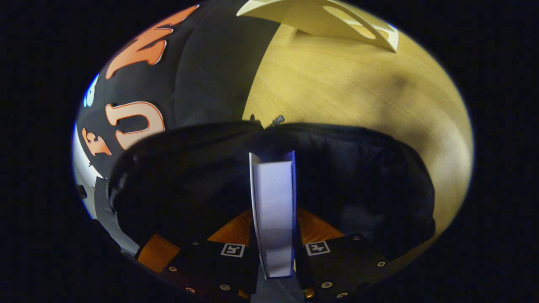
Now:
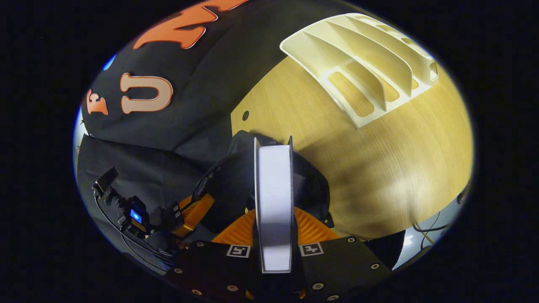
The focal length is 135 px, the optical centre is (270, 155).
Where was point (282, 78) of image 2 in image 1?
[271, 62]
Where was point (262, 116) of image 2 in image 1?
[267, 109]
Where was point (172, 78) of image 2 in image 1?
[154, 98]
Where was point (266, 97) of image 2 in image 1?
[264, 89]
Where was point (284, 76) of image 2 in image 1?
[271, 60]
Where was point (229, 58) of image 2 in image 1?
[206, 62]
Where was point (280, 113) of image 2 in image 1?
[285, 94]
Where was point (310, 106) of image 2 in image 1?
[314, 66]
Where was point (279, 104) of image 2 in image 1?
[279, 86]
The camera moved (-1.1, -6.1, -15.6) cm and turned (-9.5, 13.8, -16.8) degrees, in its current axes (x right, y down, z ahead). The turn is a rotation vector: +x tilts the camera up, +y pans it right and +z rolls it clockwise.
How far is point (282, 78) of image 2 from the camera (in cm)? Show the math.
Match in image 1: (271, 62)
Lens distortion: too large to triangulate
Depth: about 45.6 cm
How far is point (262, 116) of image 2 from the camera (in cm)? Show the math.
Match in image 1: (267, 109)
Lens distortion: too large to triangulate
Depth: about 53.2 cm
